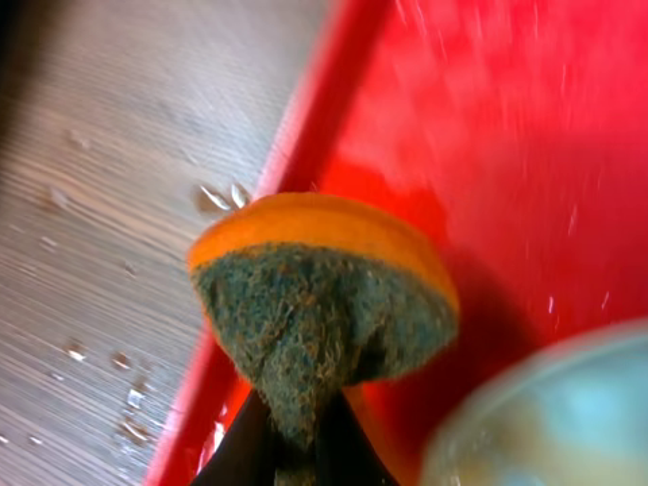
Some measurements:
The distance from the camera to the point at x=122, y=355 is 17 cm.
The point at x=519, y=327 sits 13 cm from the camera.
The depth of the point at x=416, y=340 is 9 cm.
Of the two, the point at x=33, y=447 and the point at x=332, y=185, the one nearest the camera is the point at x=332, y=185.
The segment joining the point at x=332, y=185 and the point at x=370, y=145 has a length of 2 cm.
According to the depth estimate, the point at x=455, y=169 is 14 cm from the camera.
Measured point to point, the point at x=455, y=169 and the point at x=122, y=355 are 14 cm apart.
